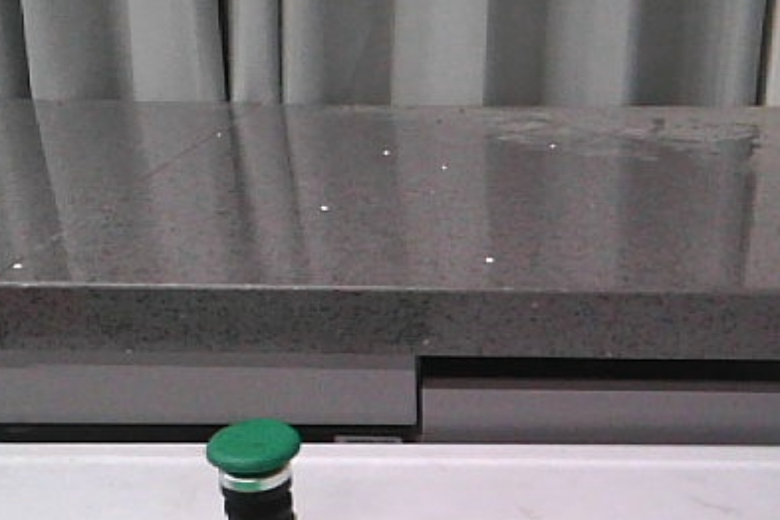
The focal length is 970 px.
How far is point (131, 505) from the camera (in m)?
0.504
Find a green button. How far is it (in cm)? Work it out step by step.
Position in the image: (255, 447)
Endpoints: (207, 447), (298, 447)
Size in the image = 298 - 207 = 91 px
Actual size ≈ 3.7 cm
Distance from the camera = focal length * actual size / size in the image = 970 * 3.7 / 91 = 39.4 cm
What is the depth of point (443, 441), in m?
0.575
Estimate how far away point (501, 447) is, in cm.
56.1
